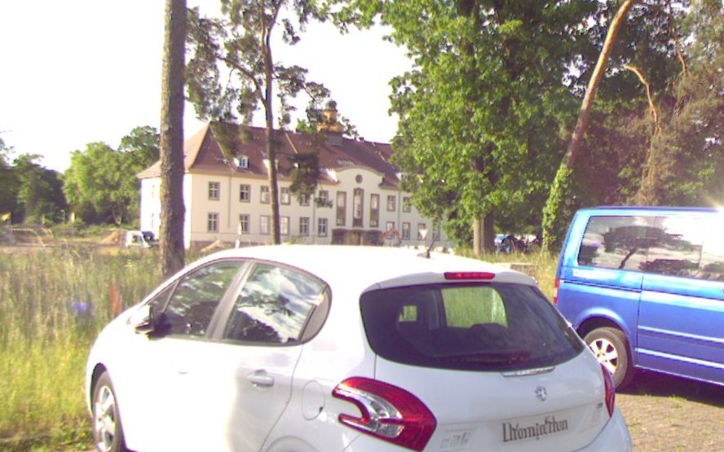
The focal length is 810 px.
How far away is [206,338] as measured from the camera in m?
4.28

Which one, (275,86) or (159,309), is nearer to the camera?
(159,309)

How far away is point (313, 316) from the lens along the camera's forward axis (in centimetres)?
355

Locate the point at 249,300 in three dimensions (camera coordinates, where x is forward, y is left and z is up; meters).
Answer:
(4.06, 0.55, -0.36)

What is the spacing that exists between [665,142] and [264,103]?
25.3 meters

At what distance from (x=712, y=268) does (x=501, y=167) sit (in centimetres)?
3222

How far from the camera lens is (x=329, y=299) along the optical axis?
11.8 feet

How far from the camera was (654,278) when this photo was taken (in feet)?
26.1

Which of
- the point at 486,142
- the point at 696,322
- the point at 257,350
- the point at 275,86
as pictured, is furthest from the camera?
the point at 275,86

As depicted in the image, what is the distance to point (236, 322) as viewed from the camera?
4.12m

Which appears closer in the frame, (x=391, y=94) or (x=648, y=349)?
(x=648, y=349)

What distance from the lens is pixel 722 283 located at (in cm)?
735

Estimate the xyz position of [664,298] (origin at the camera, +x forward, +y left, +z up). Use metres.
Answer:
(7.82, -3.02, -0.69)

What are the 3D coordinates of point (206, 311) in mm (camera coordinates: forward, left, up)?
(4433, 826, -447)

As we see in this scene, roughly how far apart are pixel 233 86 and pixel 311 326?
4904 cm

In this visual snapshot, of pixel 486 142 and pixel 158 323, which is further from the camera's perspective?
pixel 486 142

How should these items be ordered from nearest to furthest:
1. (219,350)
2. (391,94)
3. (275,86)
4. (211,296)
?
1. (219,350)
2. (211,296)
3. (275,86)
4. (391,94)

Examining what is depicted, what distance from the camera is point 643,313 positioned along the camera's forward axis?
8.02m

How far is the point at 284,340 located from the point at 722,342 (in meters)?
5.22

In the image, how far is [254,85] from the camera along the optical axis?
5021cm

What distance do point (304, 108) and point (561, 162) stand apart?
19.9 m

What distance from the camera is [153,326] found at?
477 cm

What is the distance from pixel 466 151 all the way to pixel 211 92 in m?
20.1
